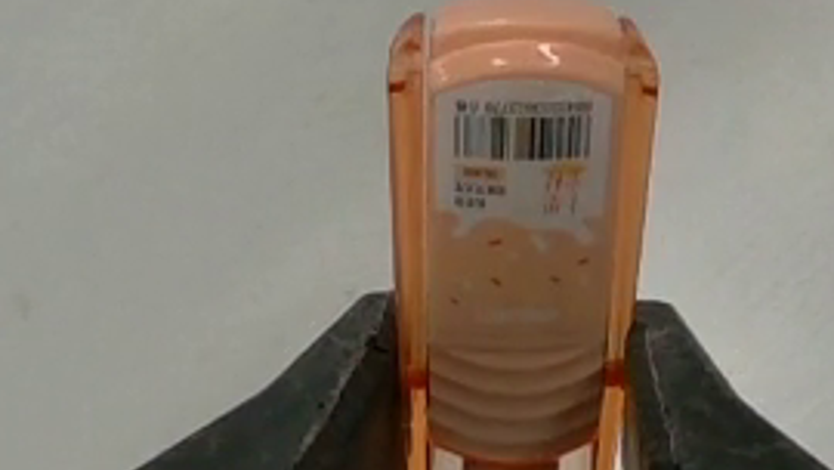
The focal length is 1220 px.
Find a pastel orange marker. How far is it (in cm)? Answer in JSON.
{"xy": [520, 94], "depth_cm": 11.5}
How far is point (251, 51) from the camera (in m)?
0.349
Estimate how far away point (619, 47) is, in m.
0.118
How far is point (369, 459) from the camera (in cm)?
11.2
